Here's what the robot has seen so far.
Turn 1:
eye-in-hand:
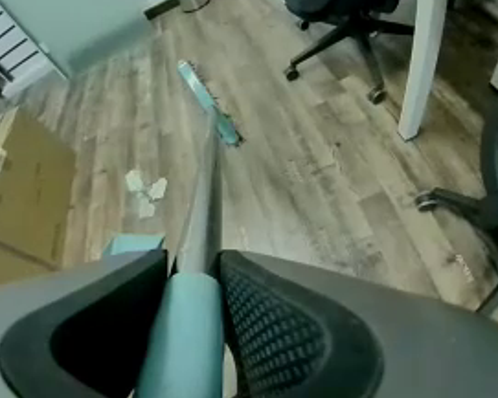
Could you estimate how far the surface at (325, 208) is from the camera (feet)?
About 3.1 ft.
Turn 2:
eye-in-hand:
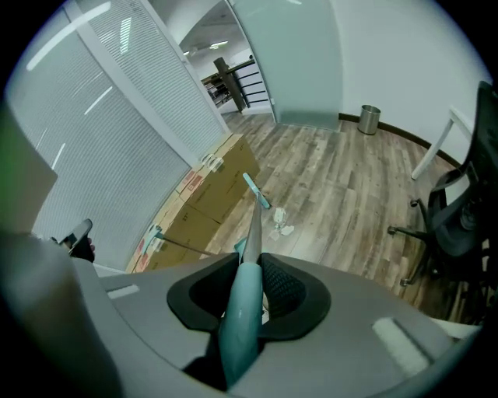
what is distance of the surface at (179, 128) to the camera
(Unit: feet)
About 2.4 ft.
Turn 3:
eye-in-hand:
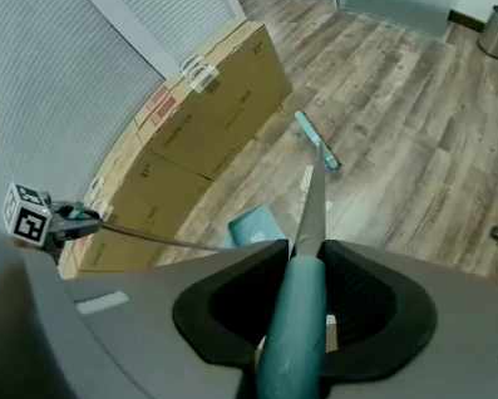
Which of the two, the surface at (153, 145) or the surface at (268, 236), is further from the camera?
The surface at (268, 236).
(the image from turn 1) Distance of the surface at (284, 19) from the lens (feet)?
About 4.5 ft.
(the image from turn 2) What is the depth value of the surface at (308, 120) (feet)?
About 4.3 ft.
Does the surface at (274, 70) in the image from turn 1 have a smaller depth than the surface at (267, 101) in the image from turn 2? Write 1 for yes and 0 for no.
1
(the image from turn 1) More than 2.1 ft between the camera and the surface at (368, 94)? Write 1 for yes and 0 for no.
1
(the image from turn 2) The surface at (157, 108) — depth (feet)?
About 1.8 ft.
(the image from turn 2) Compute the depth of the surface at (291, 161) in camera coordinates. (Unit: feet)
About 3.8 ft.
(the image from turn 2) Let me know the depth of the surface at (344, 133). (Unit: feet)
About 3.6 ft.
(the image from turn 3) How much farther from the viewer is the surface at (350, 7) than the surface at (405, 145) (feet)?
About 0.8 ft.
